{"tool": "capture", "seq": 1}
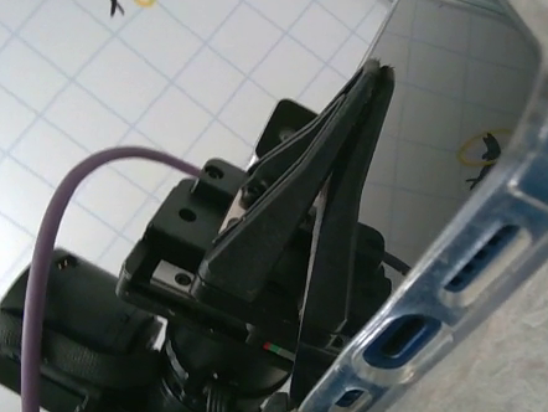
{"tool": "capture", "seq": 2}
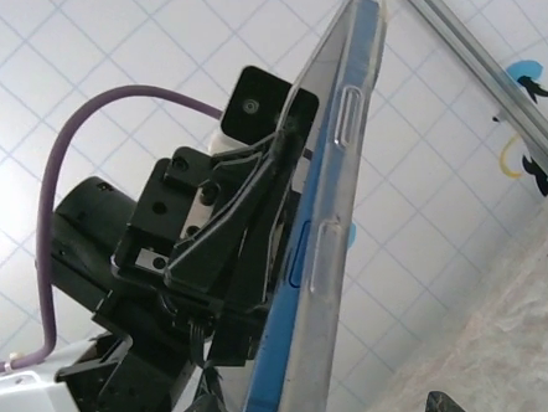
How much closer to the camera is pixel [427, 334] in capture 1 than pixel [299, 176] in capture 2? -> 13.2 cm
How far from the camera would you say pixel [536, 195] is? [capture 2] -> 81.2 cm
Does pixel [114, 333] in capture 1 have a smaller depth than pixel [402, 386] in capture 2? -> Yep
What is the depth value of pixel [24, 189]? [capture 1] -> 65.8 cm
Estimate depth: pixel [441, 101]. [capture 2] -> 79.3 cm
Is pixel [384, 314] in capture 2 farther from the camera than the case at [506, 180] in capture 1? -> Yep
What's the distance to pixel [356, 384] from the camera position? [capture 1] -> 6.6 cm
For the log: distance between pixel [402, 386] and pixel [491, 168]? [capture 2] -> 39.9 cm
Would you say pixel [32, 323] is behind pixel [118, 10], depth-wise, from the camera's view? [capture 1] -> Nope
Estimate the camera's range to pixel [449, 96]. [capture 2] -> 79.4 cm
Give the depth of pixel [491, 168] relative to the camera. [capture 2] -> 80.2 cm
